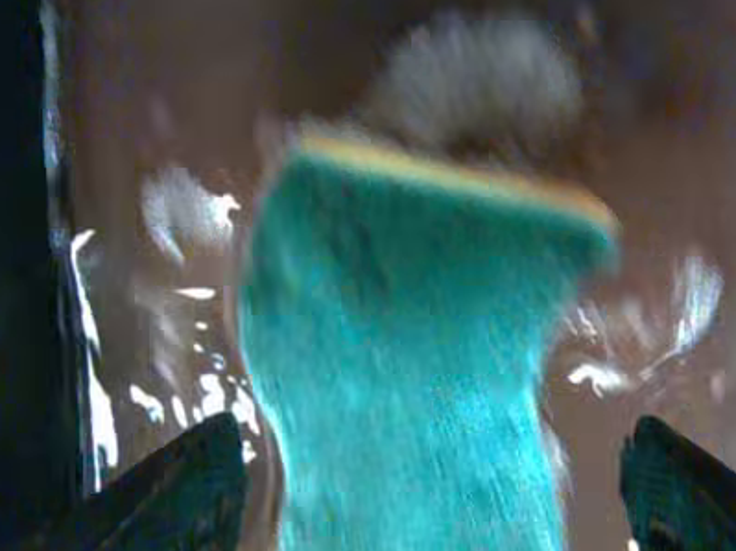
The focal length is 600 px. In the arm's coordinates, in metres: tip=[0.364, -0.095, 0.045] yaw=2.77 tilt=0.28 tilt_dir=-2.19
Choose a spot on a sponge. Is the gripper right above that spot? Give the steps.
Sponge: pixel (419, 262)
Going straight down, the gripper lands at: (417, 347)
Gap right in the picture ~ 0.000 m
Gap up in the picture ~ 0.020 m
Picture right, in the arm's axes = (cos(yaw), sin(yaw)) = (cos(2.77), sin(2.77)) = (-0.932, 0.363)
Picture up, in the arm's axes = (-sin(yaw), cos(yaw)) = (-0.363, -0.932)
Move = gap right * picture right + gap up * picture up = 0.000 * (-0.932, 0.363) + 0.020 * (-0.363, -0.932) = (-0.007, -0.019) m
New position = tip + move = (0.364, -0.095) + (-0.007, -0.019) = (0.357, -0.114) m
Distance to move = sqrt((-0.007)**2 + (-0.019)**2) = 0.02025 m
Lined up (within 0.02 m)? 0.02025 >= 0.02, so no
